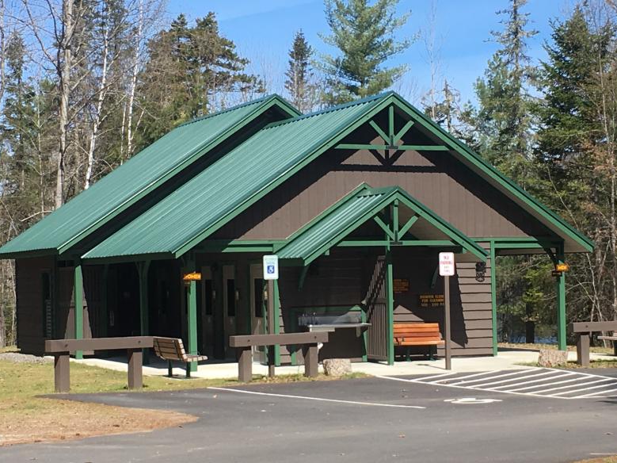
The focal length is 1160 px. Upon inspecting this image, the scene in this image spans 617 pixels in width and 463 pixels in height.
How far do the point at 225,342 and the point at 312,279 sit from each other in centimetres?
298

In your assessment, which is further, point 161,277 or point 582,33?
point 582,33

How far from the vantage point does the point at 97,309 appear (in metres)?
29.6

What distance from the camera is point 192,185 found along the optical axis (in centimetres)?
2940

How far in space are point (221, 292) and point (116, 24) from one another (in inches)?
790

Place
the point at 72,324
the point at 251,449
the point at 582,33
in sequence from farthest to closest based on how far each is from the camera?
the point at 582,33 > the point at 72,324 > the point at 251,449

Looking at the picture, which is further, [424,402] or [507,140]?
[507,140]

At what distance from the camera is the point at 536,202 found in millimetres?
27584

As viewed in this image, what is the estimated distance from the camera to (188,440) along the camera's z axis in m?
13.8

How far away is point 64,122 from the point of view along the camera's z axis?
38.8 meters

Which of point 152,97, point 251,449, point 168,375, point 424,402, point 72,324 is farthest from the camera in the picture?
point 152,97

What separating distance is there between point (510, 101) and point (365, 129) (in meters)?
31.8

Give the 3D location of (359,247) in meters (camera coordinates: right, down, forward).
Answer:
(1.16, 0.37, 26.61)

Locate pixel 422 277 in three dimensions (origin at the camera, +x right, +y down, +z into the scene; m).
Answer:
(2.66, 1.06, 27.01)

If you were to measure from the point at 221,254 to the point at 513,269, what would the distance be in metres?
25.2

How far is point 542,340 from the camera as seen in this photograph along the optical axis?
6698 cm

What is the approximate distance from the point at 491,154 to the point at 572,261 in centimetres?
1428

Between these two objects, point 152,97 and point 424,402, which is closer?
point 424,402

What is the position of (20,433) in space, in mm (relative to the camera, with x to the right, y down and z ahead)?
(-3623, 2533, 14569)

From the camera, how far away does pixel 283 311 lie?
25.6 m

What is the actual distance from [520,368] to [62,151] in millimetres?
20107

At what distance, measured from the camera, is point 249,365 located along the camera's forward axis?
2185cm

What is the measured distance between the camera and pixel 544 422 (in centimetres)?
1524
